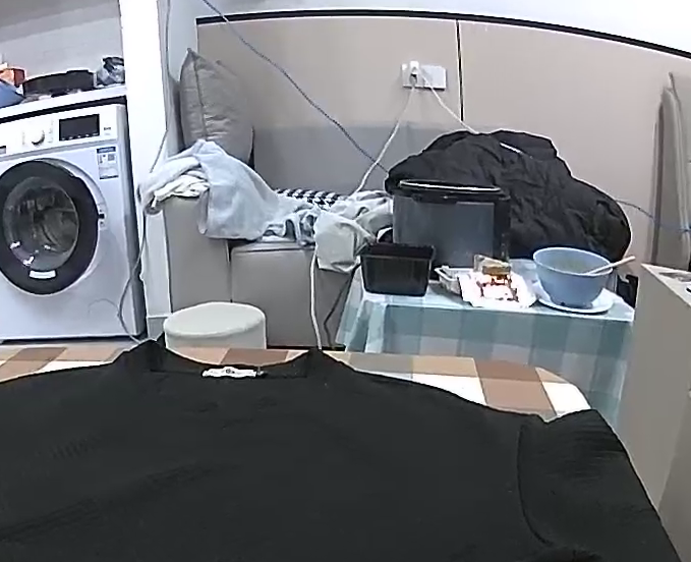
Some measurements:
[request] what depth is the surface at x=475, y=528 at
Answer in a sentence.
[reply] The surface at x=475, y=528 sits 34.0 cm from the camera.
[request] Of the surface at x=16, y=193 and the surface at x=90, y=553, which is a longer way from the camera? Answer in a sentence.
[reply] Out of the surface at x=16, y=193 and the surface at x=90, y=553, the one further from the camera is the surface at x=16, y=193.
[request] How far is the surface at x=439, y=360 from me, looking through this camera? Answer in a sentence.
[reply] The surface at x=439, y=360 lies at roughly 67.0 cm from the camera.
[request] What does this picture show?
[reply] A cluttered room with a black garment spread out on a checked surface in front, and a washing machine, a sofa with clothes on it and a table of containers behind.
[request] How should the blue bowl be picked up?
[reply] Grip it by the rim and keep it level, watching out for the utensil resting in it.
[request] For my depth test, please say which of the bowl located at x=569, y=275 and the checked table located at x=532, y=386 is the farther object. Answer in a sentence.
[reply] Measured from the camera, the farther of the bowl located at x=569, y=275 and the checked table located at x=532, y=386 is the bowl.
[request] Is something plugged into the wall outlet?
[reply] Yes, a white plug with a cable is in the wall outlet.
